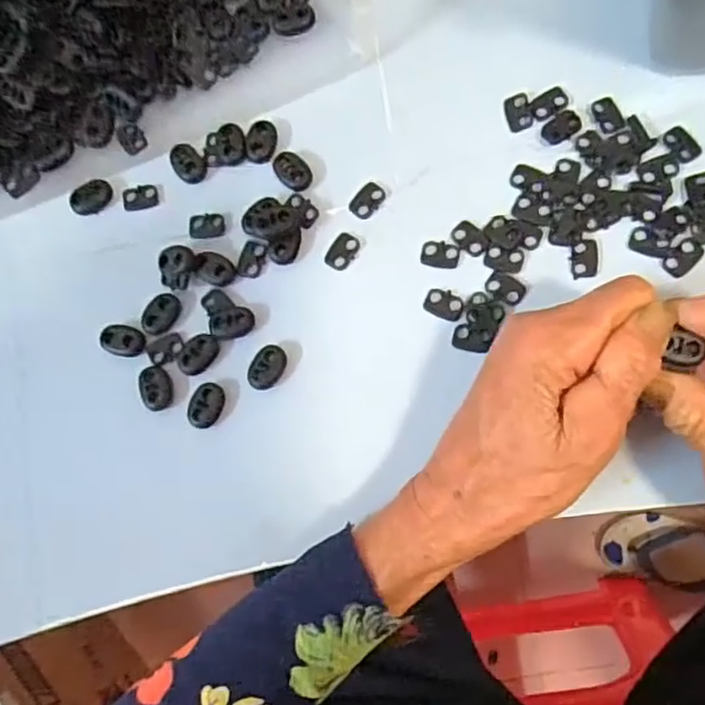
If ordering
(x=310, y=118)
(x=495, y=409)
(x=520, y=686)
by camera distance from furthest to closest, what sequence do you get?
1. (x=520, y=686)
2. (x=310, y=118)
3. (x=495, y=409)

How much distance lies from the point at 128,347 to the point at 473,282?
0.171m

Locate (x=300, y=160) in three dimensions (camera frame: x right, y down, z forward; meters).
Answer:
(-0.025, -0.095, 0.348)

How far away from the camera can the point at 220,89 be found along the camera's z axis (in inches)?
14.32

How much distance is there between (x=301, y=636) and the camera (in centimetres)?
25.1

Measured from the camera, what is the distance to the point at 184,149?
14.19 inches

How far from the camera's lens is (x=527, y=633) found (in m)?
0.896

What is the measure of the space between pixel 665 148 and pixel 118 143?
26.9 cm

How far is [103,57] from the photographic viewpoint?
361 millimetres

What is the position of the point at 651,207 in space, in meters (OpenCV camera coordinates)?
(0.139, -0.067, 0.304)

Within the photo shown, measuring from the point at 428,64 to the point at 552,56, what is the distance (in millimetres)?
61

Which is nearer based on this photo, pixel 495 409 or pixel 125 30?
pixel 495 409

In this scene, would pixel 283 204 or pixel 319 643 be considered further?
pixel 283 204

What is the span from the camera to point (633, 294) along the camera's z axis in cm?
23.8

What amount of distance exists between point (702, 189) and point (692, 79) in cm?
5.5

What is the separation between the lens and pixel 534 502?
0.750 feet

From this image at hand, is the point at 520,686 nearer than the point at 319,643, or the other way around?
the point at 319,643

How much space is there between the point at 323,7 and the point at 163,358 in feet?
0.641

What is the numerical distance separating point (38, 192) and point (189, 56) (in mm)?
103

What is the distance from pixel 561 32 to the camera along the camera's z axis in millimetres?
330

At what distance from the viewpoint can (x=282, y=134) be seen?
1.163 ft

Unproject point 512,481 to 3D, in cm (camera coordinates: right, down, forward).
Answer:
(5.7, 4.6, 22.9)

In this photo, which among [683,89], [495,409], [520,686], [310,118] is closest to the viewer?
[495,409]
